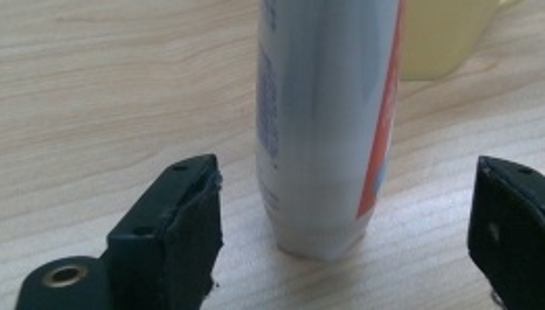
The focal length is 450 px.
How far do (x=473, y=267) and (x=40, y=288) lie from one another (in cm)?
13.4

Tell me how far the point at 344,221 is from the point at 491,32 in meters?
0.15

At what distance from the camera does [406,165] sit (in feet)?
0.57

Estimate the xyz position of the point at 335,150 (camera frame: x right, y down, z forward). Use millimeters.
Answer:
(15, -1, 107)

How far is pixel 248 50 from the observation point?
21.4 cm

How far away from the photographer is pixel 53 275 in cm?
6.8

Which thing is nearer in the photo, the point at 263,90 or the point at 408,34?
the point at 263,90

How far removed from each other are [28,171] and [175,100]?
6.3 cm

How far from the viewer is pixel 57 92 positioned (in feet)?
0.66

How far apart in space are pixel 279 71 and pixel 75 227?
10.5 centimetres

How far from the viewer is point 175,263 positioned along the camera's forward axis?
7.4 centimetres

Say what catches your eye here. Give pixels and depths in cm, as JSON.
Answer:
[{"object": "standing tube", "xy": [331, 69], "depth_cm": 9.6}]

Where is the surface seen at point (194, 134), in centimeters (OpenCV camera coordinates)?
(-3.1, -0.8, 18.7)

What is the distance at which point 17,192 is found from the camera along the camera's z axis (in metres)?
0.17

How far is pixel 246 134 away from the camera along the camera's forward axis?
0.19 metres

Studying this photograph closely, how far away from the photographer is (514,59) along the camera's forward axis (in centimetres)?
20.6

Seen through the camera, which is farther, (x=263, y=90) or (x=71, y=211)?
(x=71, y=211)

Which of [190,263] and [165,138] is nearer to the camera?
[190,263]
